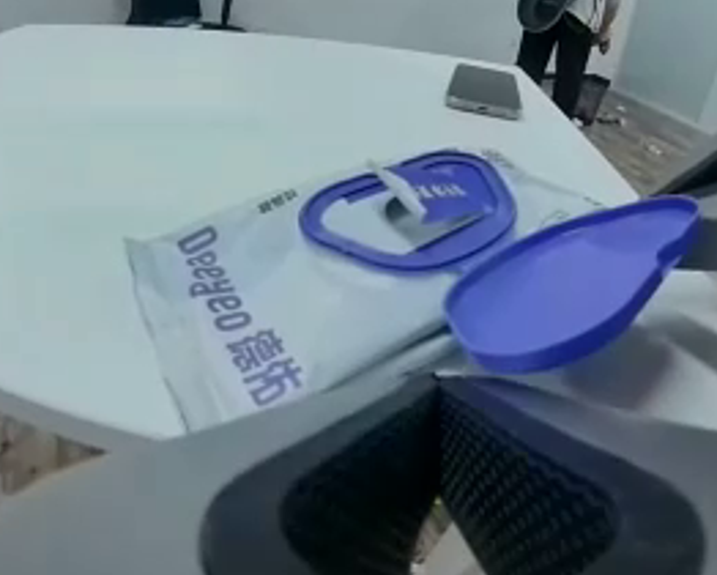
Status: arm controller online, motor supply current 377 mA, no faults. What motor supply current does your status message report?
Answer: 377 mA
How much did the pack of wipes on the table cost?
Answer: Can't tell from the photo
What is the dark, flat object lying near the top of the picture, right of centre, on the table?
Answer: A smartphone
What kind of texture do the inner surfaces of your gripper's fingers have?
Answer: A bumpy, grid-like texture
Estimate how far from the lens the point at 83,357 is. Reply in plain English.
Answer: The point at 83,357 sits about 14.3 cm away.
